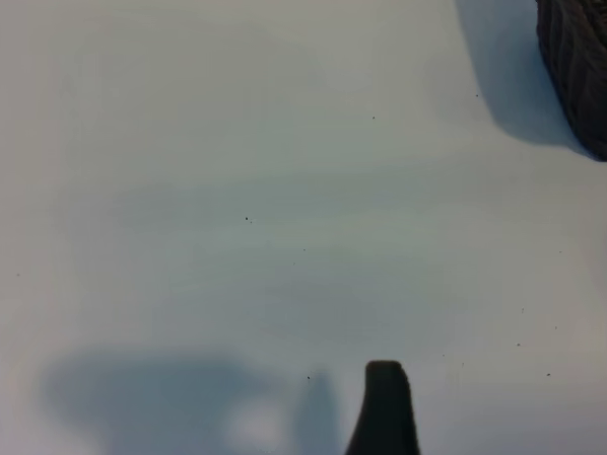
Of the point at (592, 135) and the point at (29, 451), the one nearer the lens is the point at (29, 451).
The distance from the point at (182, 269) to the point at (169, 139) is 9 centimeters.
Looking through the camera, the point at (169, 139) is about 35 centimeters away.
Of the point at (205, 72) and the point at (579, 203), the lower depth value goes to the point at (579, 203).
